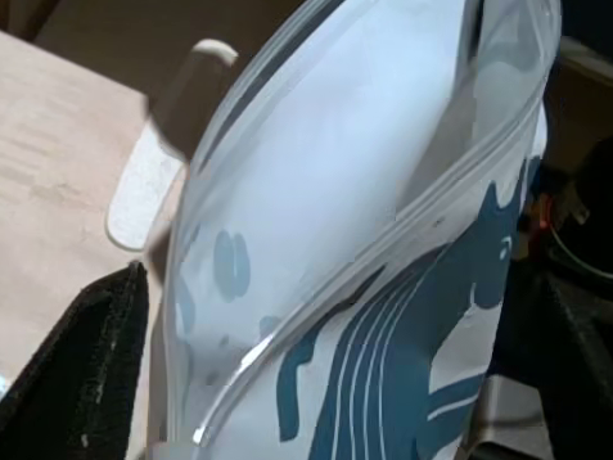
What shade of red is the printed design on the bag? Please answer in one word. Blue
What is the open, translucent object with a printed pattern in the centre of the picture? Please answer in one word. Bag
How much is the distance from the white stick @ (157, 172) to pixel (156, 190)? approx. 12mm
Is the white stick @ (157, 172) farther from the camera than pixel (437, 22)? yes
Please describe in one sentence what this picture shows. An open, translucent plastic bag with a blue printed design is held upright in front of a light wooden surface on which a white, rounded stick-like object rests, with dark gripper fingers visible at the lower edges.
